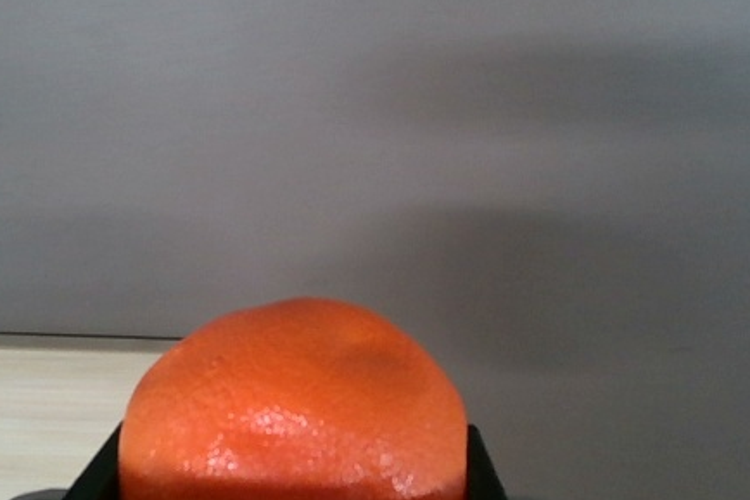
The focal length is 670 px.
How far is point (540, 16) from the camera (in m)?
0.268
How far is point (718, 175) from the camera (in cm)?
28.0
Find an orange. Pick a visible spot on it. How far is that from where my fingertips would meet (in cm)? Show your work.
Where the fingertips would meet: pixel (298, 473), depth ≈ 16.4 cm
Orange: pixel (294, 436), depth ≈ 11.7 cm
Ahead = object depth - fingertip depth = 11.7 - 16.4 = -4.7 cm
Right of the fingertips ≈ 0.2 cm
Down from the fingertips ≈ -2.4 cm
Straight-line distance = √(ahead² + right² + down²) = √((-4.7)² + 0.2² + (-2.4)²) = 5.3 cm
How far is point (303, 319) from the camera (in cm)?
13.9
